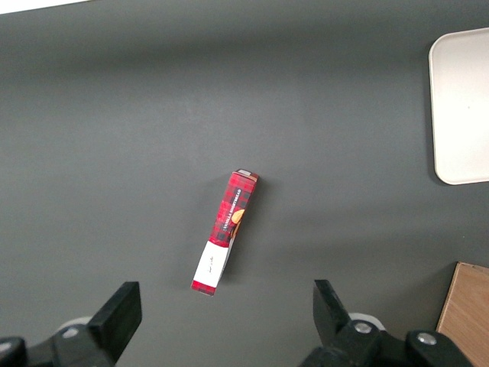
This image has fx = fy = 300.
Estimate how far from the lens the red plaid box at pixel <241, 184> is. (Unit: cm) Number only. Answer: 48.0
